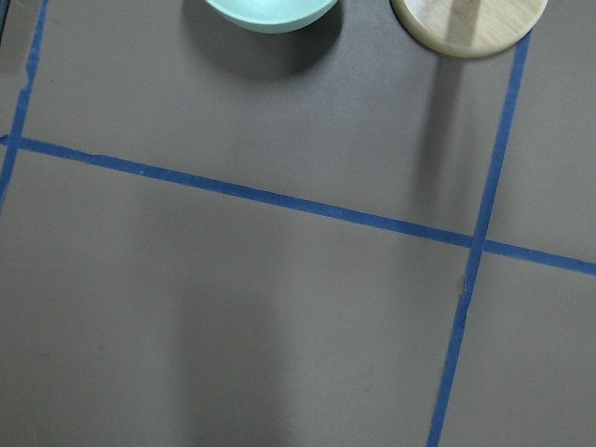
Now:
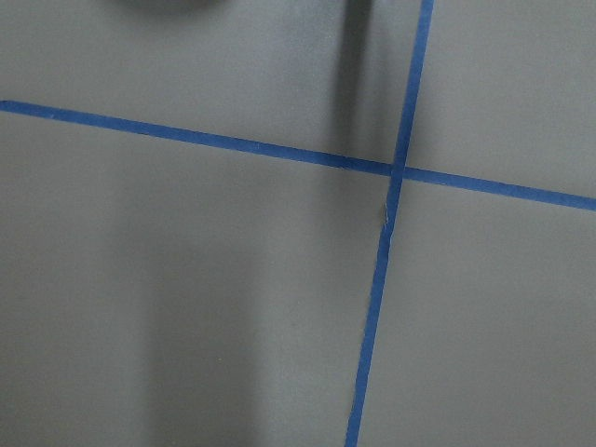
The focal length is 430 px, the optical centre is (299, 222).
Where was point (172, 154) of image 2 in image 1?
[257, 215]
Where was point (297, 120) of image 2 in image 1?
[380, 189]
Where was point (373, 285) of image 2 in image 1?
[448, 355]
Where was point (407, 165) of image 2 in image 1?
[487, 238]
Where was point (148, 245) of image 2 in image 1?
[228, 302]
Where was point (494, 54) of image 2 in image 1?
[578, 134]
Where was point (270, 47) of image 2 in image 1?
[358, 116]
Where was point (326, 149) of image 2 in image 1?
[407, 218]
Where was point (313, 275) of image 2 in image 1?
[388, 341]
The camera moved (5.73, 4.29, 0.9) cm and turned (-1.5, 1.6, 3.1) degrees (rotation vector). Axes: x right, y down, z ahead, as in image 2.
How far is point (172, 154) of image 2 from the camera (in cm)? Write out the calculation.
Same point in image 1: (257, 215)
Lens distortion: small
Without the rotation = (257, 215) rotated by (1.5, -1.6, -3.1) degrees = (244, 206)
Parallax in x = 244 − 172 = 72 px
Pixels from centre = 244 − 299 = -55 px
Depth = (focal length × move right − pixels from centre × move ahead) / parallax = (430 × 5.73 − (-55) × 0.9) / 72 = (2463.9 − (-49.5)) / 72 = 2513.4 / 72 = 34.9 cm
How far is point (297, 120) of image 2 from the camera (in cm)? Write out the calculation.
Same point in image 1: (380, 189)
Lens distortion: small
Without the rotation = (380, 189) rotated by (1.5, -1.6, -3.1) degrees = (366, 174)
Parallax in x = 366 − 297 = 69 px
Pixels from centre = 366 − 299 = 67 px
Depth = (focal length × move right − pixels from centre × move ahead) / parallax = (430 × 5.73 − 67 × 0.9) / 69 = (2463.9 − 60.3) / 69 = 2403.6 / 69 = 34.8 cm
